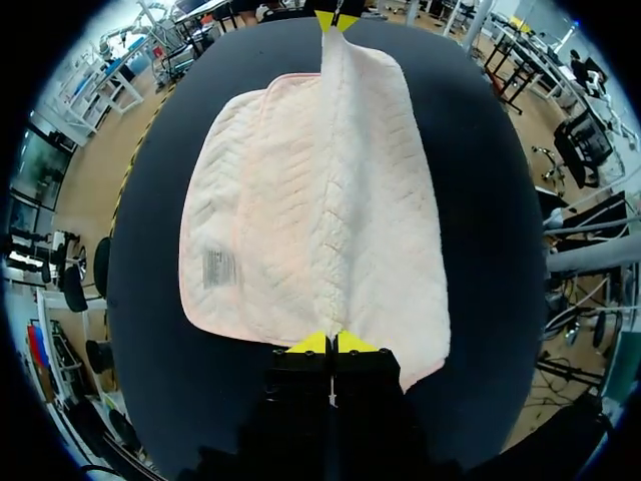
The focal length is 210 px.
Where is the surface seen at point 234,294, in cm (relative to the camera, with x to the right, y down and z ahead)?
(-8.9, 4.3, 18.4)

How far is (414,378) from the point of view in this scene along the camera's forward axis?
0.139 metres

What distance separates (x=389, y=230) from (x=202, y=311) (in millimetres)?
186

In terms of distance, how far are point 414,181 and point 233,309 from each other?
19.9 cm

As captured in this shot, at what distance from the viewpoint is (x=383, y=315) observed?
13.7cm

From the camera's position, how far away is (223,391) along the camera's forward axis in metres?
0.170

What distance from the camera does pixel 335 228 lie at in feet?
0.405

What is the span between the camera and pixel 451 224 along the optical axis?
0.638ft

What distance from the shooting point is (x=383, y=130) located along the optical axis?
162mm

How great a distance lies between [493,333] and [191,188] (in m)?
0.377

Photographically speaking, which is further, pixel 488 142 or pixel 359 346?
pixel 488 142

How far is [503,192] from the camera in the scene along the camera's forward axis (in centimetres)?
20.2

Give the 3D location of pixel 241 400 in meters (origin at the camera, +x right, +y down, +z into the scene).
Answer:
(-0.092, 0.161, 0.168)

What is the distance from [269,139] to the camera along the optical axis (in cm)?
20.6

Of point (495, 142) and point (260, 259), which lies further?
point (495, 142)

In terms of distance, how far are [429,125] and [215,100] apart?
31.1 cm

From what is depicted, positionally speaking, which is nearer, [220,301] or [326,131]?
[326,131]
